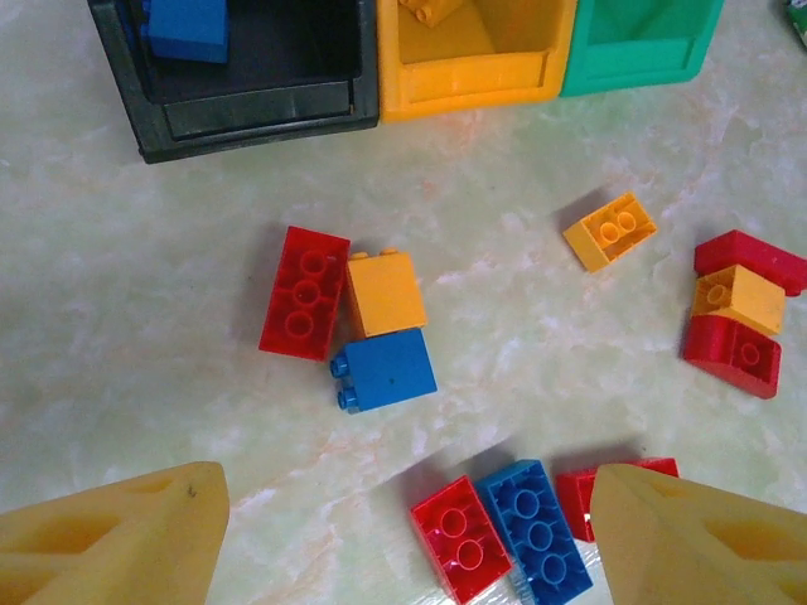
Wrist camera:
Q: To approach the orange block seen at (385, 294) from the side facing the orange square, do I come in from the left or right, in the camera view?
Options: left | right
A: right
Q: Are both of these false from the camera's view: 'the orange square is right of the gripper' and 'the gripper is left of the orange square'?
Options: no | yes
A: no
